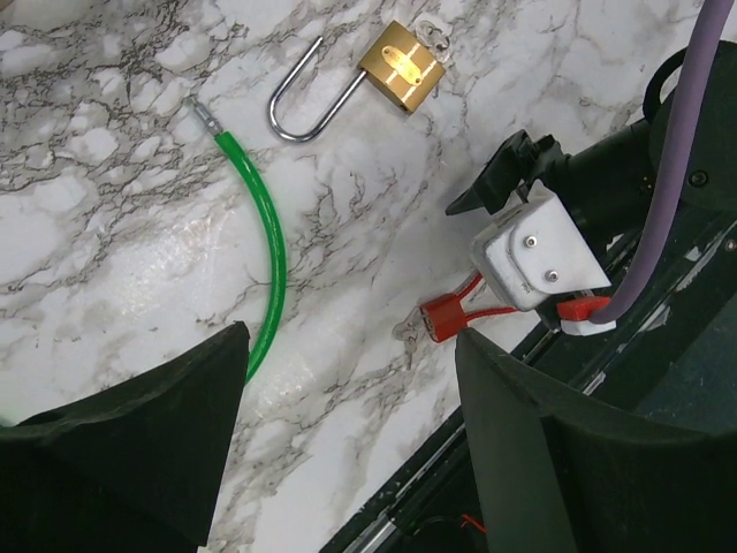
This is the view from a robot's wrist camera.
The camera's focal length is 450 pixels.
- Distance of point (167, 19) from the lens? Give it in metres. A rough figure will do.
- Its depth is about 0.32 m.
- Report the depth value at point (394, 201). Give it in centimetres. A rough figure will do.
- Close to 38 cm.
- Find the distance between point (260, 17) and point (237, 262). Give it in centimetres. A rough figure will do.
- The distance is about 18 cm.
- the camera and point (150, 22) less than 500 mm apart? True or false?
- true
